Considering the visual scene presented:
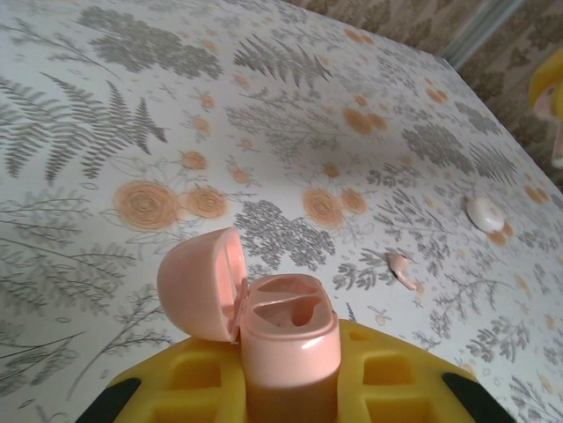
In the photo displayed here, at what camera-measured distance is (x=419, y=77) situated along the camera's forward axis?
64.8 cm

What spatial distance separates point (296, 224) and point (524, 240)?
0.364 meters

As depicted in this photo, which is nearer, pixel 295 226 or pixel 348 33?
pixel 295 226

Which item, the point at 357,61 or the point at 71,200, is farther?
the point at 357,61

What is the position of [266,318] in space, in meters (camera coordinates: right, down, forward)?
(-0.004, 0.023, 0.073)

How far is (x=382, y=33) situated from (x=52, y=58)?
2.097 feet

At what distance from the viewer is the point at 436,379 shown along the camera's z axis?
6.1 centimetres

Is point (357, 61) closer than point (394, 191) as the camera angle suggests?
No

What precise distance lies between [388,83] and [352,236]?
1.168 ft

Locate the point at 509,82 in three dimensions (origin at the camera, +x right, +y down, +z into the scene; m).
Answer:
(0.502, -0.288, 0.755)

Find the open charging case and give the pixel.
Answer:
(282, 323)

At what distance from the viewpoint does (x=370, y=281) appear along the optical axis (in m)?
0.281

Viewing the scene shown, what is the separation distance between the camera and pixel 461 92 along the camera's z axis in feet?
2.358

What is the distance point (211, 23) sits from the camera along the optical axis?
40.1cm

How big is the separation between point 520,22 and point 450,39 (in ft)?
0.443

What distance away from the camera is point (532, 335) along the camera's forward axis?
34.2cm

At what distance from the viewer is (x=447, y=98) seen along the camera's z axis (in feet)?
2.135

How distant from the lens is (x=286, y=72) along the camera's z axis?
41.4 cm
